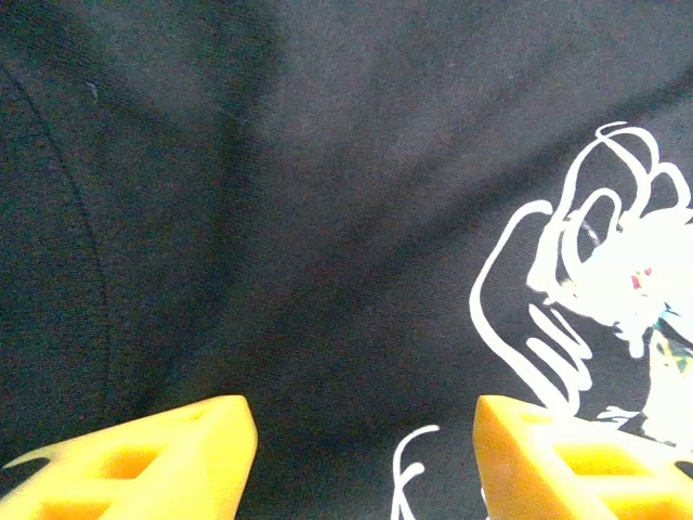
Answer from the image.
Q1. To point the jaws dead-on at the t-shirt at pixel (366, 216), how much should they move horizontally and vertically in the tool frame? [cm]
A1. Shift 0.2 centimeters to the right and 3.7 centimeters up.

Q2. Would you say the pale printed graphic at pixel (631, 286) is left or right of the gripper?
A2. Right!

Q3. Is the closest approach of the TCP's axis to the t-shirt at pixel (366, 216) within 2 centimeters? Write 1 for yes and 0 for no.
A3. 0

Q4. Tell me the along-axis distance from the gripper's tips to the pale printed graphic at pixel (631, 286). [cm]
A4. Close to 4.6 centimeters.

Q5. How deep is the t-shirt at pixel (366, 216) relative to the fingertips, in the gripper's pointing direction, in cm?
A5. About 3.0 centimeters, forward only.

